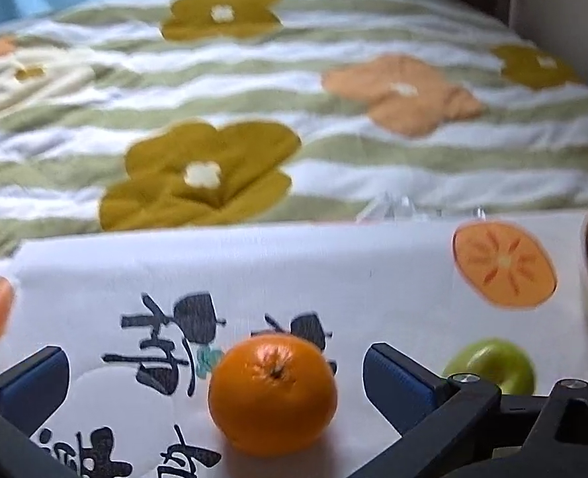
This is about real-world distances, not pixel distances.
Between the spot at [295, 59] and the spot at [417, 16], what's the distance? ~393 mm
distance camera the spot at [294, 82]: The camera is 837 mm from the spot at [294, 82].
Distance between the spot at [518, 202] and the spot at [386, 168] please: Somewhere around 202 mm.
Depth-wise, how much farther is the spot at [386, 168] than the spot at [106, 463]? Something like 471 mm.
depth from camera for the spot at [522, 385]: About 219 mm from the camera.
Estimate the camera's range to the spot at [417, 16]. Roughly 1073 mm from the viewpoint.
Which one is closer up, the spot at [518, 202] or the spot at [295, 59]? The spot at [518, 202] is the nearer one.
